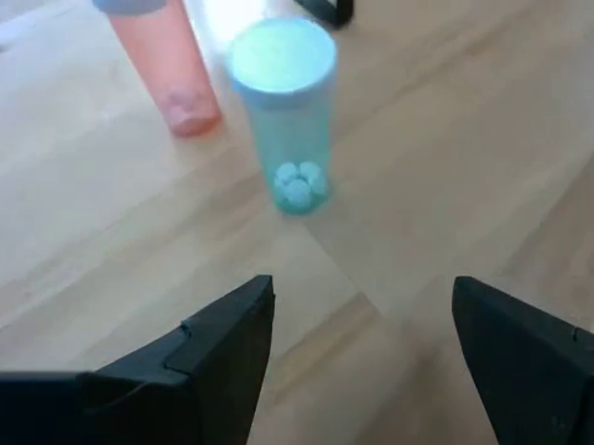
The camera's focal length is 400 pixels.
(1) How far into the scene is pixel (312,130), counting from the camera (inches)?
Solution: 4.3 in
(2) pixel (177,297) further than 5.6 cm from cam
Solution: yes
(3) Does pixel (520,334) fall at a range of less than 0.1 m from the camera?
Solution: yes
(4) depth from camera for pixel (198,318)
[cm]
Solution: 7.9 cm
